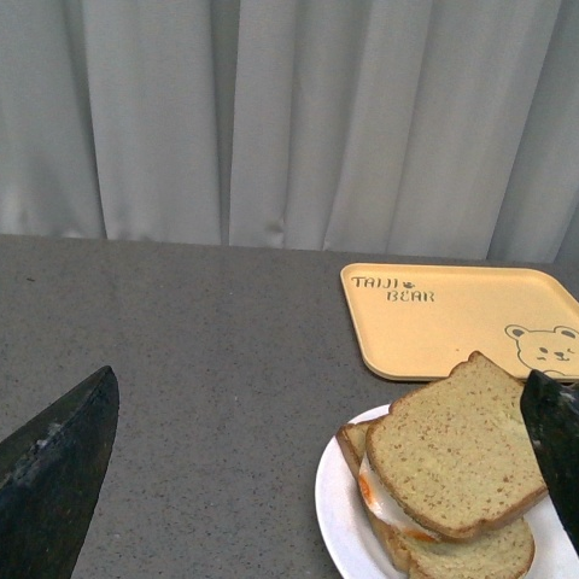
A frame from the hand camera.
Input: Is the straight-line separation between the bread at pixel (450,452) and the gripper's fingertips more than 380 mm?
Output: no
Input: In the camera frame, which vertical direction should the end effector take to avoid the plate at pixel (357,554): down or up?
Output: up
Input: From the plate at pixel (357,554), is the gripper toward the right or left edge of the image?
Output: left
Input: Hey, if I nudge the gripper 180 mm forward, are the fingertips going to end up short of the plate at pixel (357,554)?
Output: no
